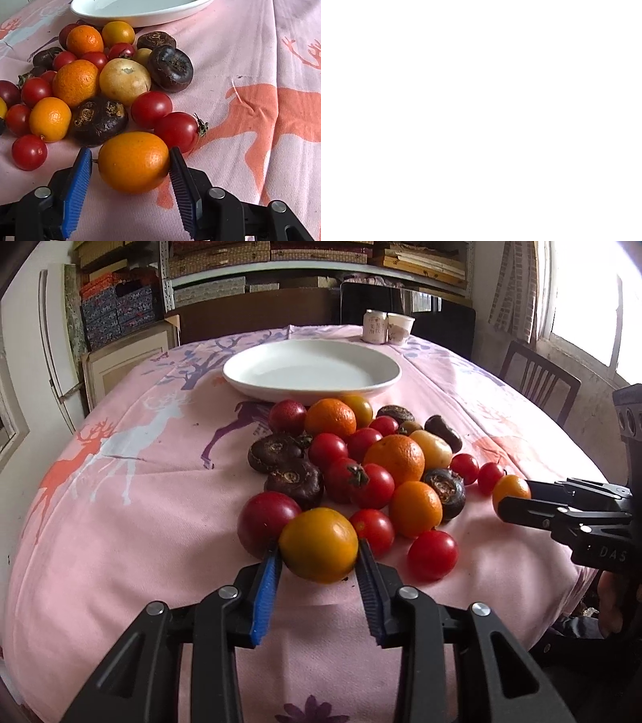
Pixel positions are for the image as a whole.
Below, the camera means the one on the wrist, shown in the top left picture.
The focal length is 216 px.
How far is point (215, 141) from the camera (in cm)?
14.0
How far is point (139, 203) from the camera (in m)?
0.118
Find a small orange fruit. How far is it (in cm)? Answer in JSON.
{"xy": [133, 162], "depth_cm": 10.5}
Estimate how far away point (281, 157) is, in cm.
11.5
